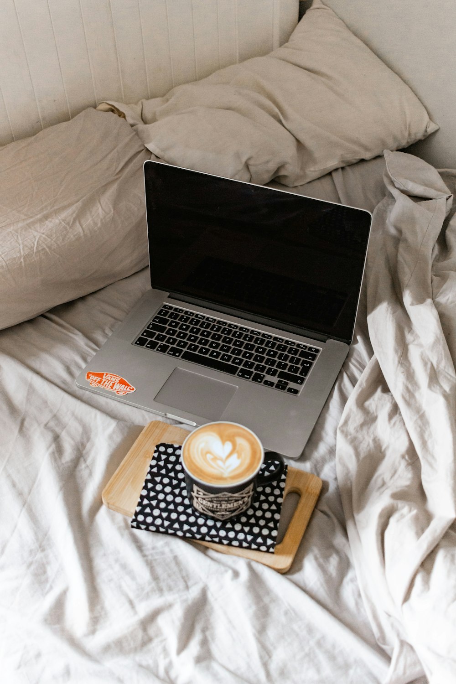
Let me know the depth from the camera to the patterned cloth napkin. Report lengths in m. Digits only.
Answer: 1.15
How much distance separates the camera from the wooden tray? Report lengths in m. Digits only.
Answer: 1.26
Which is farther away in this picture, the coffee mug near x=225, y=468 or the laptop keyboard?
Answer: laptop keyboard
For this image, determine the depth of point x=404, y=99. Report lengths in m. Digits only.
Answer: 1.80
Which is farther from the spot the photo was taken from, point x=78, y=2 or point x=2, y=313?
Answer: point x=78, y=2
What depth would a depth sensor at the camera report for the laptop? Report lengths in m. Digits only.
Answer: 1.45
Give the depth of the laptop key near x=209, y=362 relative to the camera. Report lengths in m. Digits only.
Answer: 1.37
